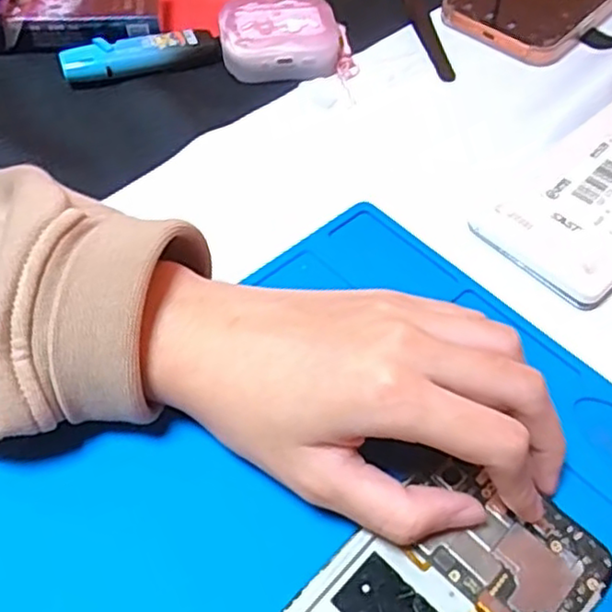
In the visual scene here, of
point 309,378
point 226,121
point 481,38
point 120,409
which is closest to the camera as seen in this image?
point 309,378

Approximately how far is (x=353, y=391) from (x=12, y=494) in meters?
0.128

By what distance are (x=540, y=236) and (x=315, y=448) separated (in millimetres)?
155

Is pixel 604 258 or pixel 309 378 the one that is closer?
pixel 309 378

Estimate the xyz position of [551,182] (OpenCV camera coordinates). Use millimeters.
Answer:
(119, -60, 318)

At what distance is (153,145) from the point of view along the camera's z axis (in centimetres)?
34.7

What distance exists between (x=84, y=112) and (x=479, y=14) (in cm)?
24.3

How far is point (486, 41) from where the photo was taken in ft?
1.318

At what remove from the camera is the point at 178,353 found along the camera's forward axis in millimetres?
230

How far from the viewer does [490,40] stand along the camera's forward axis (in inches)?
15.74

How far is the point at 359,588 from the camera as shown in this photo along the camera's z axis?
21.7 cm

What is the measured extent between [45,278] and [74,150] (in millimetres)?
147

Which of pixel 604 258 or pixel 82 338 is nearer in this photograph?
pixel 82 338

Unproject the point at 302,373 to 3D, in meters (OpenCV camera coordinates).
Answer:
(-0.001, 0.021, 0.214)

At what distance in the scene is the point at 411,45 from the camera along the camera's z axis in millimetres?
404

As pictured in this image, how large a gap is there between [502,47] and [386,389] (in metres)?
0.284

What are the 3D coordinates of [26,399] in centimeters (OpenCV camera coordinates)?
(-8.9, 3.0, 22.3)

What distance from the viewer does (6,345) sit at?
221 millimetres

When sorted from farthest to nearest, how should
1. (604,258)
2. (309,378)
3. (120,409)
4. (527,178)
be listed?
(527,178), (604,258), (120,409), (309,378)

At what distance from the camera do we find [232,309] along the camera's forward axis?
0.781 ft

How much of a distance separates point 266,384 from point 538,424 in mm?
90

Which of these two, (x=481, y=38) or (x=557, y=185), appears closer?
(x=557, y=185)

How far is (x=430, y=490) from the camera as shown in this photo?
21.7 centimetres
